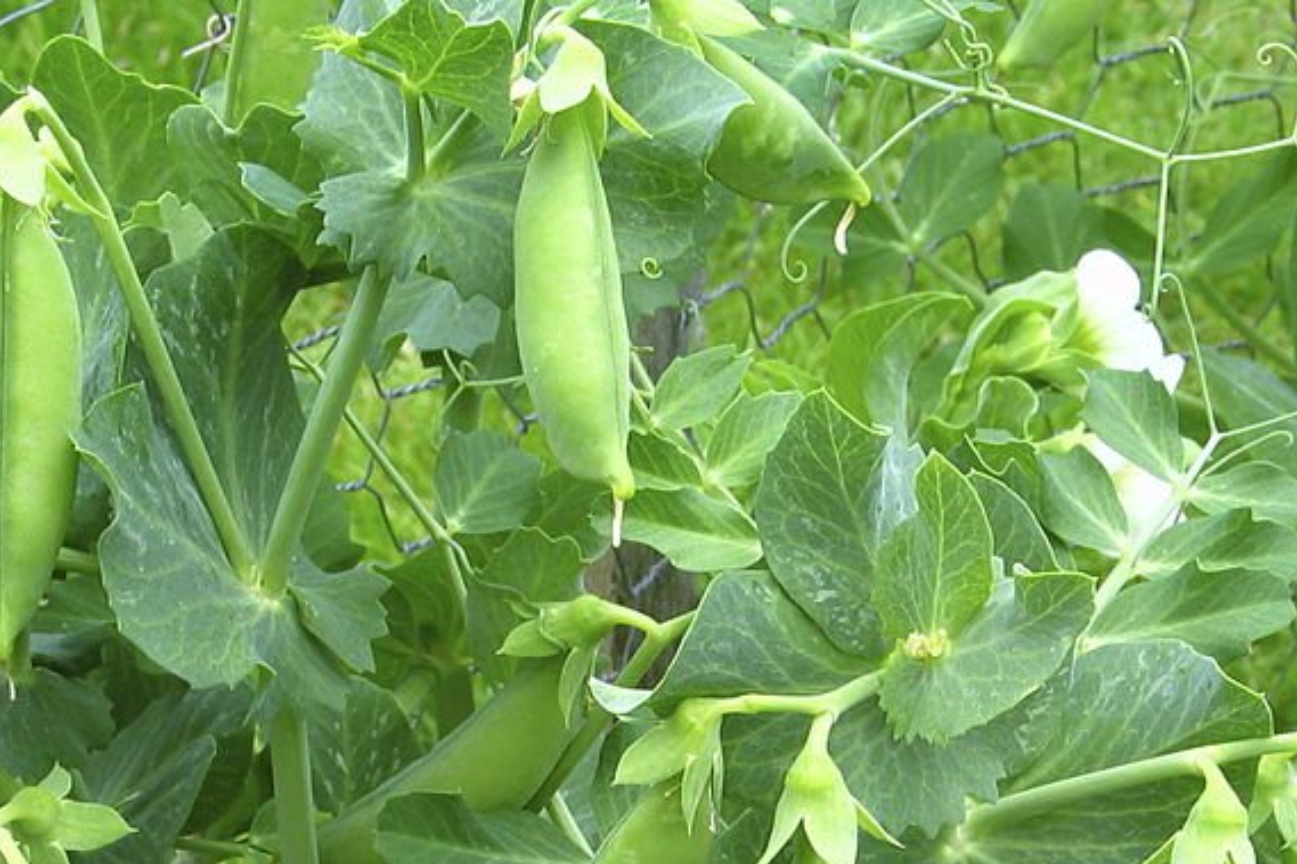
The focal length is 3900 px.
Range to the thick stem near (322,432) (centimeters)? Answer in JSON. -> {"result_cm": 59.3}
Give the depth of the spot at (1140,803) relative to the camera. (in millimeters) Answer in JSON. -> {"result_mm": 582}
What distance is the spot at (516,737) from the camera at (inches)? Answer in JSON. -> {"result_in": 24.8}
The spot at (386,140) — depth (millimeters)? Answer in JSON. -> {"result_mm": 588}
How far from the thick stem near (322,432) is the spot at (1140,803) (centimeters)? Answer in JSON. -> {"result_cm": 13.6}
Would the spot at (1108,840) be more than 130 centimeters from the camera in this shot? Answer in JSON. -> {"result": false}
